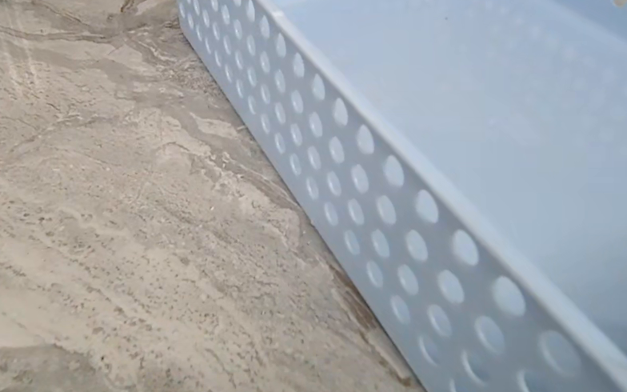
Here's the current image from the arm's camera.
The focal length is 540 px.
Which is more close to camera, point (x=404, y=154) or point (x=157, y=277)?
Of point (x=404, y=154) and point (x=157, y=277), the one in front from the camera's view is point (x=404, y=154).
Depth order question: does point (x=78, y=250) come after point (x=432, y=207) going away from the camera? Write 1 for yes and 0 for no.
1
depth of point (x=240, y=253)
Point (x=240, y=253) has a depth from the camera of 21.9 cm.
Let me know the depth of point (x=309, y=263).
Judging by eye, point (x=309, y=263) is 22.0 cm from the camera.
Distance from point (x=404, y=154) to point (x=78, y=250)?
Between point (x=78, y=250) and point (x=404, y=154), the distance is 14.2 cm.
